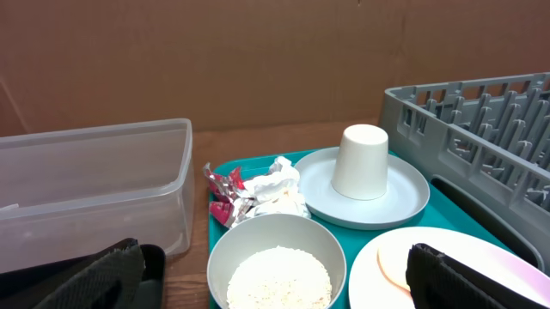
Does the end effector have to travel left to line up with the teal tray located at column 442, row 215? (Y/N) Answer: N
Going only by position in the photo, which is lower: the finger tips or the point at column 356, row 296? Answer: In the photo, the point at column 356, row 296 appears lower than the finger tips.
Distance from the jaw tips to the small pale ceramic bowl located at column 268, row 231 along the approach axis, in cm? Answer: Approximately 16.0 cm.
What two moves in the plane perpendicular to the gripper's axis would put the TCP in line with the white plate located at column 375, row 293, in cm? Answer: The alignment correction needed for the white plate located at column 375, row 293 in the end effector's frame is 9.0 cm to the right and 15.1 cm down.
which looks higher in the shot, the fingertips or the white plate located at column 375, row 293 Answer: The fingertips are higher in the shot.
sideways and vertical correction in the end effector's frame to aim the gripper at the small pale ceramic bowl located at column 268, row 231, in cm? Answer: Move 0.8 cm to the left and 13.1 cm down.
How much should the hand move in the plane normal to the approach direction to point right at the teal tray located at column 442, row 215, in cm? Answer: The in-plane displacement from the gripper axis to the teal tray located at column 442, row 215 amounts to 21.0 cm to the right and 15.0 cm down.
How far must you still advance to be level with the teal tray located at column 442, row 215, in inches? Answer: Roughly 8.3 in.
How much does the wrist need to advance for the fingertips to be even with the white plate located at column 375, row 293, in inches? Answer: It's 4.0 in.
